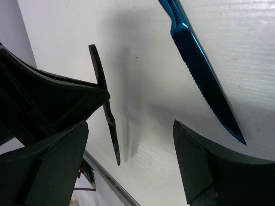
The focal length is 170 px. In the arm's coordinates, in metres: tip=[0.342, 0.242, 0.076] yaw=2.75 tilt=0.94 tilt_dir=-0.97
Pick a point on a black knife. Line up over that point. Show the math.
Black knife: pixel (108, 113)
Going straight down, the gripper lands at: (174, 105)
Gap right in the image ≈ -0.082 m
Gap up in the image ≈ -0.031 m
Image right, in the arm's axes = (cos(yaw), sin(yaw)) = (cos(2.75), sin(2.75)) = (-0.924, 0.382)
Image up, in the arm's axes = (-sin(yaw), cos(yaw)) = (-0.382, -0.924)
Move = gap right × image right + gap up × image up = -0.082 × (-0.924, 0.382) + (-0.031) × (-0.382, -0.924) = (0.088, -0.003) m
Goal = tip + move = (0.342, 0.242) + (0.088, -0.003) = (0.430, 0.239) m
Length of the move = √(0.088² + (-0.003)²) = 0.088 m
Already lined up (within 0.02 m)? 0.088 ≥ 0.02, so no
